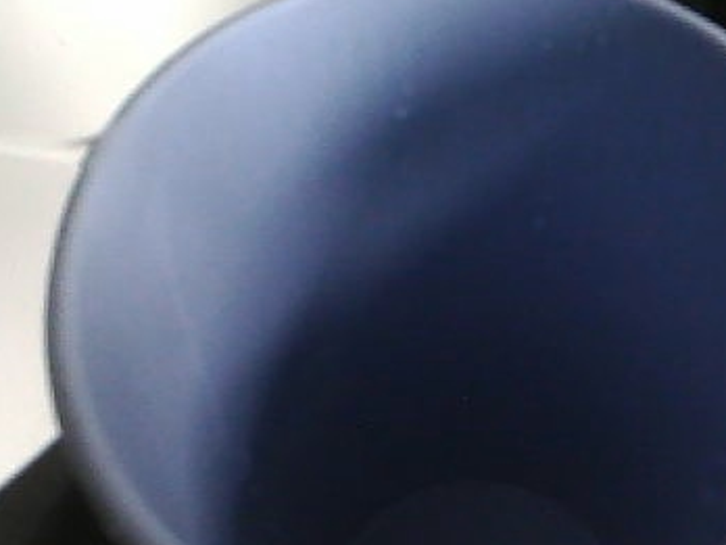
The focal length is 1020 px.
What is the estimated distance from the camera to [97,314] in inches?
3.81

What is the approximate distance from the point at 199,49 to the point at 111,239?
0.077 feet

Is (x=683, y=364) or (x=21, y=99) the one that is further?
(x=21, y=99)

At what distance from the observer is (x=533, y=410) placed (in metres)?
0.162

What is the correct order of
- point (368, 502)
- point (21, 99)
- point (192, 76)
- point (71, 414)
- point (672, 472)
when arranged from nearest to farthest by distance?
point (71, 414)
point (192, 76)
point (672, 472)
point (368, 502)
point (21, 99)

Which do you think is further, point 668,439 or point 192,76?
point 668,439

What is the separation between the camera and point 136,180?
0.105m

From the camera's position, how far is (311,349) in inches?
5.83

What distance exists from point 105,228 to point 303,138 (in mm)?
33

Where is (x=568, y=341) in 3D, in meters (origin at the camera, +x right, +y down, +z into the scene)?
(0.030, 0.010, 0.148)

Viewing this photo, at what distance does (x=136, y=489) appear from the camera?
0.281 ft

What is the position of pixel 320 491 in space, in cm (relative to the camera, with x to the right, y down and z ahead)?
(-0.6, 3.3, 16.2)

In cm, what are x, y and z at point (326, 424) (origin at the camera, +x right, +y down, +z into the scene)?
(-0.5, 2.3, 15.8)

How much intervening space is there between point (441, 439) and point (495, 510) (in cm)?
1.6

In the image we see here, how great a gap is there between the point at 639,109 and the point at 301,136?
41 mm

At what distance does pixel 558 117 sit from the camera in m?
0.125

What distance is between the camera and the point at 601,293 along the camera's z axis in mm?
137

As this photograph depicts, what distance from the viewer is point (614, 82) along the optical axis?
11.7 cm

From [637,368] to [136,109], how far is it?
74 mm

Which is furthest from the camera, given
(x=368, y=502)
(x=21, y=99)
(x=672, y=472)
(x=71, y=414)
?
(x=21, y=99)

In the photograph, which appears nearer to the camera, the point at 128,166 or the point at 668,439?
the point at 128,166

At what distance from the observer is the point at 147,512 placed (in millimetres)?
81

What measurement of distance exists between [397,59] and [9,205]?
0.837 ft
